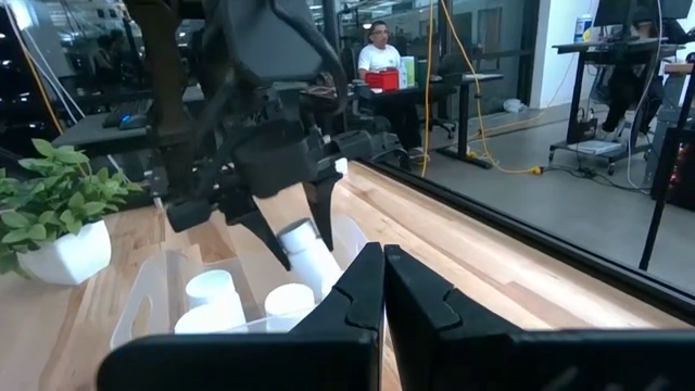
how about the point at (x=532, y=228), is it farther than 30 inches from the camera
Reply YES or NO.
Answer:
NO
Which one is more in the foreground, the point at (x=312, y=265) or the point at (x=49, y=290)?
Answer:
The point at (x=312, y=265)
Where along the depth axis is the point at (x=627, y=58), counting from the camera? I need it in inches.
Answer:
109.7 inches
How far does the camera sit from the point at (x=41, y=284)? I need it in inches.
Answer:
17.4 inches
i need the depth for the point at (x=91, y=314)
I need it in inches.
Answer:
15.0 inches
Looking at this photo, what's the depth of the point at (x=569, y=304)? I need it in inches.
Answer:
13.2 inches
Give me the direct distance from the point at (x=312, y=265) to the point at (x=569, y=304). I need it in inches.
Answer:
9.8 inches
